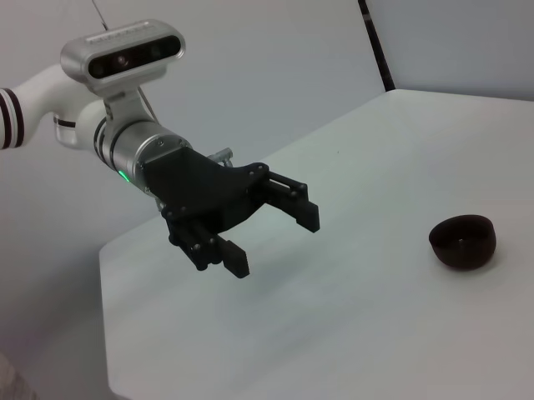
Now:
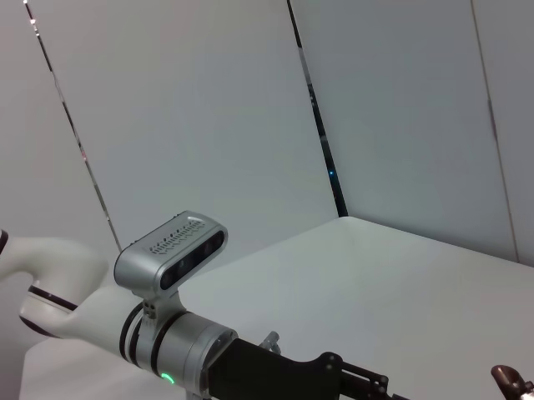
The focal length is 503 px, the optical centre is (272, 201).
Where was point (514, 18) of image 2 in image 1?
out of view
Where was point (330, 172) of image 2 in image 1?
[375, 44]
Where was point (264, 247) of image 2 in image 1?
[312, 131]
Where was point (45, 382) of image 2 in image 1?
[122, 272]
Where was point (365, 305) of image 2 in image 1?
[425, 170]
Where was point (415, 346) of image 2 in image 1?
[481, 201]
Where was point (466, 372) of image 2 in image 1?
out of view
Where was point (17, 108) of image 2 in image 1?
[46, 10]
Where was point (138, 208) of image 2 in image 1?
[182, 103]
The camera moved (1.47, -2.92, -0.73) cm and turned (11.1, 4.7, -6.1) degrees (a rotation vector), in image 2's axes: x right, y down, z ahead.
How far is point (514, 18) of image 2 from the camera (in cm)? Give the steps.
Same point in image 1: out of view, so can't triangulate
Depth ≈ 51.6 cm
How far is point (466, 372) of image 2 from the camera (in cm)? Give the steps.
Same point in image 1: out of view, so can't triangulate
Depth ≈ 45.8 cm
